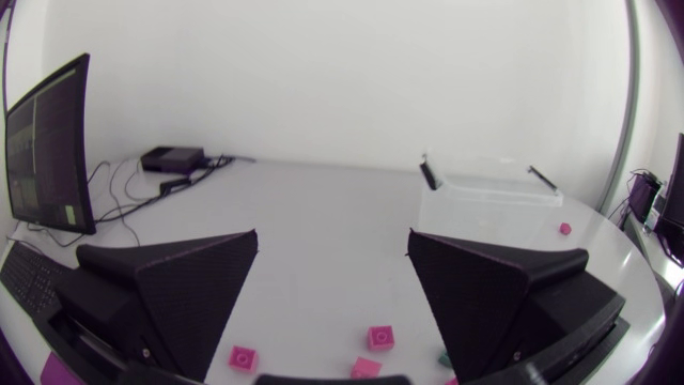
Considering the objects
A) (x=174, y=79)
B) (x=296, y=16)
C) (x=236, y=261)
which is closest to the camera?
(x=236, y=261)

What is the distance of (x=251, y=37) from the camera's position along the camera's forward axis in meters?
0.641

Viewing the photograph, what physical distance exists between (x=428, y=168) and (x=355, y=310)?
0.271 metres

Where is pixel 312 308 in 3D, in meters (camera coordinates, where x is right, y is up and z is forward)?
(-0.030, -0.204, 0.329)

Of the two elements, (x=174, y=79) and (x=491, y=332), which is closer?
(x=491, y=332)

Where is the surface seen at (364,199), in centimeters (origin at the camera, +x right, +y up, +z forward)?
(8.6, -6.5, 62.6)

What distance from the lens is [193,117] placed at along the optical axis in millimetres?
767

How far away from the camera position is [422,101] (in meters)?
0.686

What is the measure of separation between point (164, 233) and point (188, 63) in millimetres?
590

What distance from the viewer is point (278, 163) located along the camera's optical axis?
0.815 meters

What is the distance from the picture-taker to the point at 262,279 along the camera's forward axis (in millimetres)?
373

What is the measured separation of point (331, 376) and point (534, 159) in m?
0.996

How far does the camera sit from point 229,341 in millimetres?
257

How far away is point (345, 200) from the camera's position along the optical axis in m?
0.618

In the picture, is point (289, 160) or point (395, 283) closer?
point (395, 283)

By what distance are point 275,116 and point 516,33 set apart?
2.888 feet

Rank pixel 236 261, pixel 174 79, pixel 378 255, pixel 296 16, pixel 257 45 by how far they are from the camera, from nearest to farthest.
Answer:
pixel 236 261 → pixel 378 255 → pixel 296 16 → pixel 257 45 → pixel 174 79

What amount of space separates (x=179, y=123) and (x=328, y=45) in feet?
2.037

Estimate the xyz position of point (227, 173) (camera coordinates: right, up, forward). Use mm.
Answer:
(-334, 2, 722)

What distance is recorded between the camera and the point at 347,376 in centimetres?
22.6

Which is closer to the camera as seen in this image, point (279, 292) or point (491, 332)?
point (491, 332)

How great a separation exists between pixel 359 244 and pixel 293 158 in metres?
0.431

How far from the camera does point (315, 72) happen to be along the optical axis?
67.9 cm
